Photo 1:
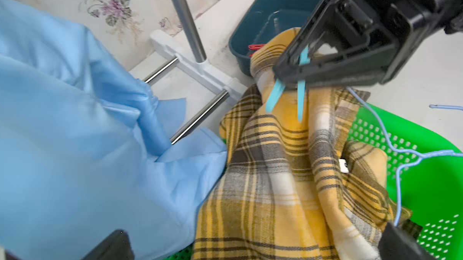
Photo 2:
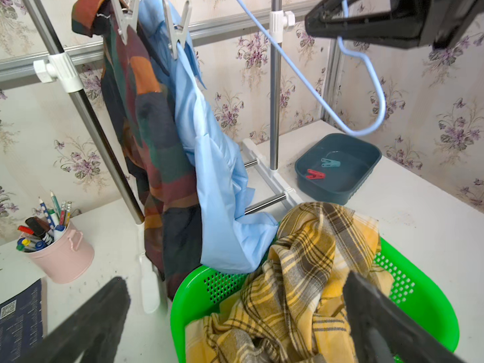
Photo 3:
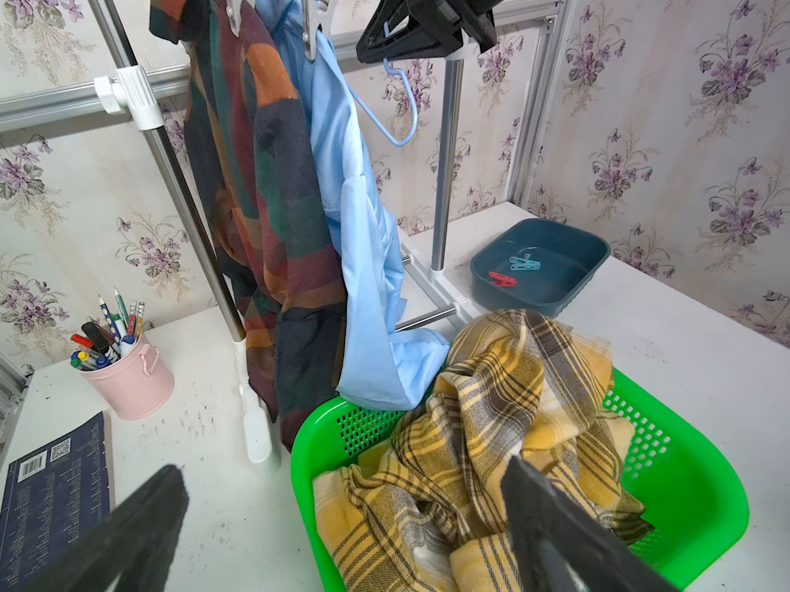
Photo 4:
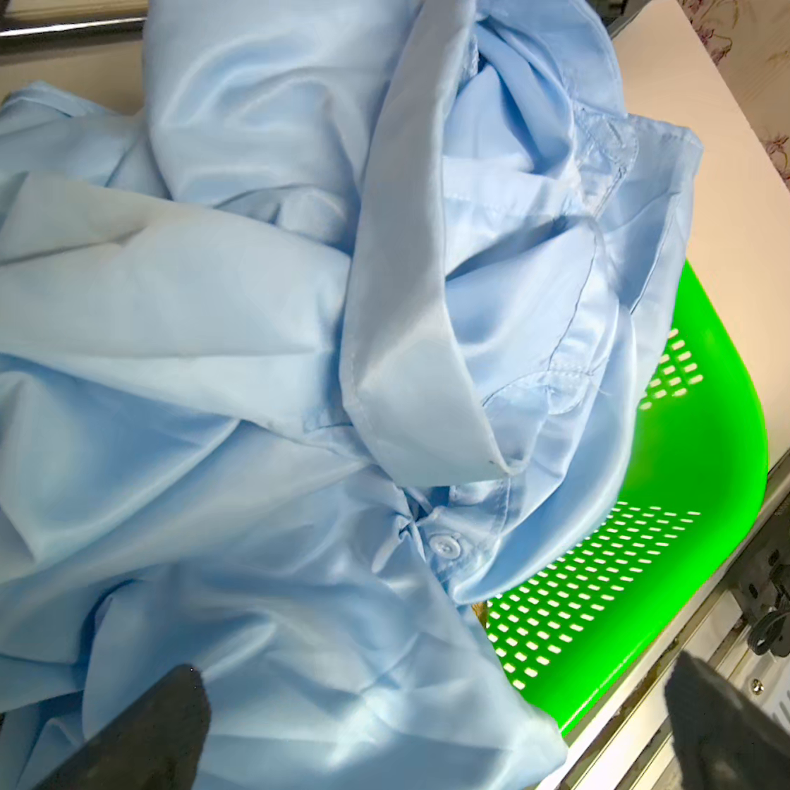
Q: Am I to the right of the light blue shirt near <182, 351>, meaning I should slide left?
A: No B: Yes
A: B
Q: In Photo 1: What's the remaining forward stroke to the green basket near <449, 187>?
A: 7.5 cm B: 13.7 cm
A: B
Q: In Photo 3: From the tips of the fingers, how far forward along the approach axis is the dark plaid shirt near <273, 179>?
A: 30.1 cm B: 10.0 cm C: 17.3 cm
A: C
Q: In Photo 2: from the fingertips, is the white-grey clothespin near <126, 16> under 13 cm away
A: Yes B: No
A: B
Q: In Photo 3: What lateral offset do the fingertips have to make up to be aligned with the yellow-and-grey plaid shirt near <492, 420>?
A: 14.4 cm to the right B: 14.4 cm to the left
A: A
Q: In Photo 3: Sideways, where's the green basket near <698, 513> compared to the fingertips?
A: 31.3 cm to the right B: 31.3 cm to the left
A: A
